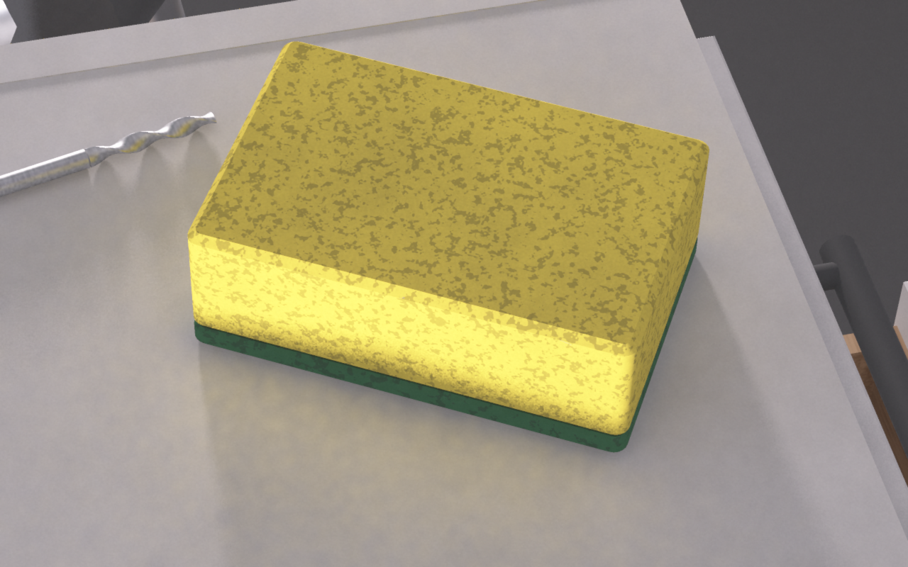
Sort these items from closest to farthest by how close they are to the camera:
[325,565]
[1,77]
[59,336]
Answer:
[325,565] → [59,336] → [1,77]

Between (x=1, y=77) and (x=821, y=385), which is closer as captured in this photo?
(x=821, y=385)

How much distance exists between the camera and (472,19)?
0.784 m

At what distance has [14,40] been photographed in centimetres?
92.5

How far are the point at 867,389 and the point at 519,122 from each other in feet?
0.904

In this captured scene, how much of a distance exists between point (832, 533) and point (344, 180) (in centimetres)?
14.5

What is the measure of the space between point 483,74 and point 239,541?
0.166 m

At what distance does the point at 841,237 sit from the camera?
822mm

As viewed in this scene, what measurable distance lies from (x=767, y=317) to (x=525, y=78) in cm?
10.2

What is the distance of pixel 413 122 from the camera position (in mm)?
702

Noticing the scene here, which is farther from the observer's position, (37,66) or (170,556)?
(37,66)

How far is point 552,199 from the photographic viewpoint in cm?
68.7

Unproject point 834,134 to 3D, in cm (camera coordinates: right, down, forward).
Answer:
(32.8, -12.9, 245.1)

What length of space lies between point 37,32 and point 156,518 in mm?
288

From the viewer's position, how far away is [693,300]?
71.9 cm

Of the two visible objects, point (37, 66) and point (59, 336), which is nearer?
point (59, 336)

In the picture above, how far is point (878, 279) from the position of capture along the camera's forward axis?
2.345m

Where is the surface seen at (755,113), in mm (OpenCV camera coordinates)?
(262, -148, 2466)

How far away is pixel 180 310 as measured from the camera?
71.4 centimetres

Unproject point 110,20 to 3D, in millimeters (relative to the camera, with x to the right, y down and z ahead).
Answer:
(-108, -83, 897)

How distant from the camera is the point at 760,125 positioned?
245.6cm

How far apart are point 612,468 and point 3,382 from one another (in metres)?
0.151

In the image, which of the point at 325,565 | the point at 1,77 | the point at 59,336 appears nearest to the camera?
the point at 325,565
